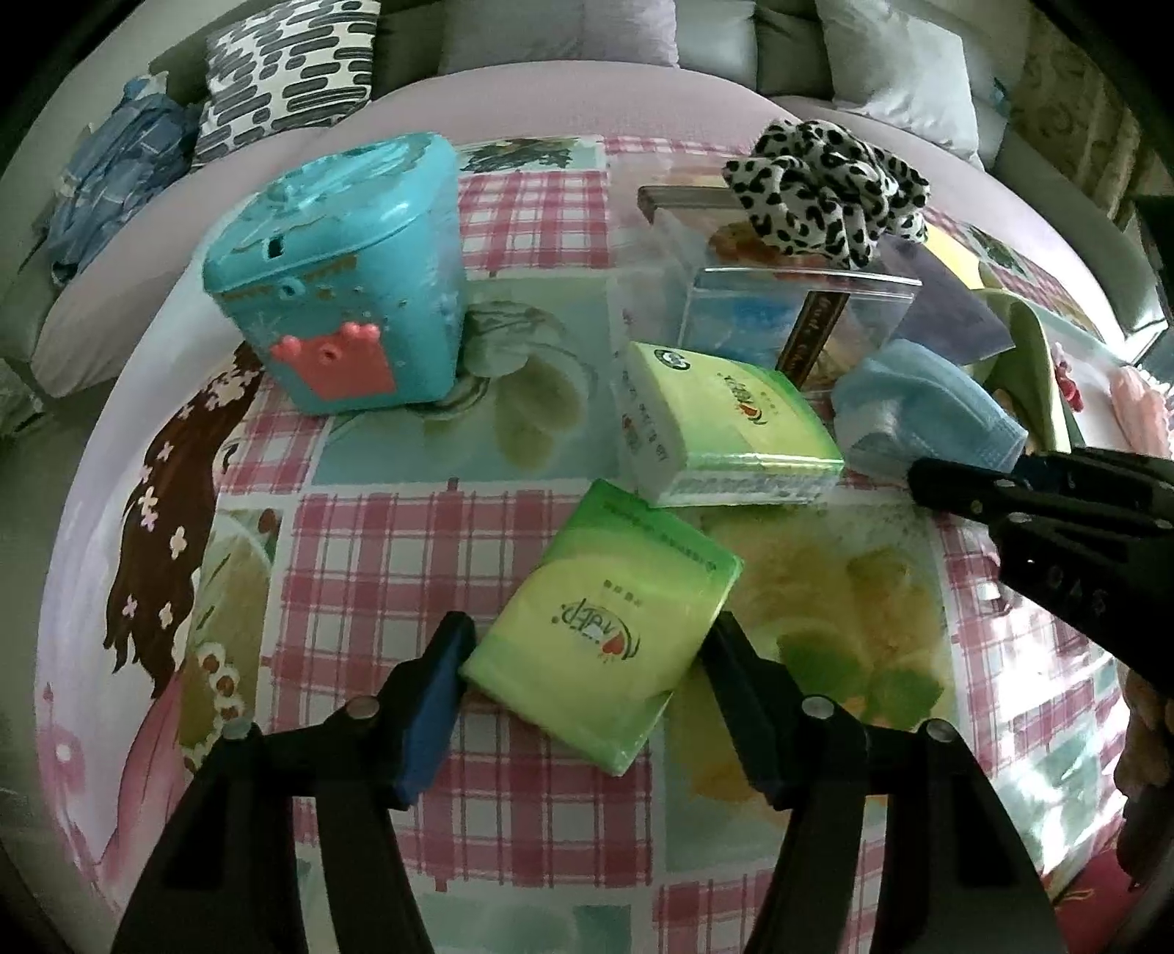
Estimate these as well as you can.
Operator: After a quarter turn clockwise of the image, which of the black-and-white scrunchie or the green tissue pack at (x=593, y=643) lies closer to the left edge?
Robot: the green tissue pack
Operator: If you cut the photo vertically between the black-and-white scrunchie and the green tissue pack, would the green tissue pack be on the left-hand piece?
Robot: yes
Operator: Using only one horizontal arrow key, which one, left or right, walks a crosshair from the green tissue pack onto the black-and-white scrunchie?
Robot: right
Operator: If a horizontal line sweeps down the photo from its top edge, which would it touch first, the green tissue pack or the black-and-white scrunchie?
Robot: the black-and-white scrunchie
